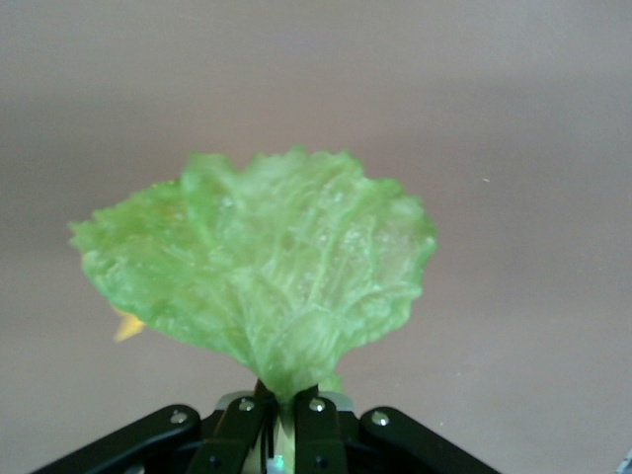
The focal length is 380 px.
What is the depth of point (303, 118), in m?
0.349
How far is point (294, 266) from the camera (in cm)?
12.6
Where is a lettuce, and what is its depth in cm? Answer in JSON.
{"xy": [281, 264], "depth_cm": 12.5}
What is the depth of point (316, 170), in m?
0.125
